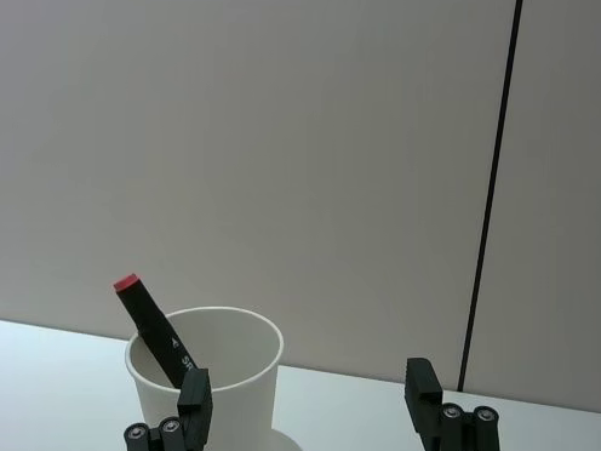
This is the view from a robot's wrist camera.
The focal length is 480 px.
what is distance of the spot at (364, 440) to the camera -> About 35.2 centimetres
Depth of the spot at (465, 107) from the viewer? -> About 33.5 centimetres
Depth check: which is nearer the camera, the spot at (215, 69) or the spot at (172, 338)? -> The spot at (172, 338)
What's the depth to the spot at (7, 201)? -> About 46.5 centimetres
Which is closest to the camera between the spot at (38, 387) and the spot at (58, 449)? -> The spot at (58, 449)
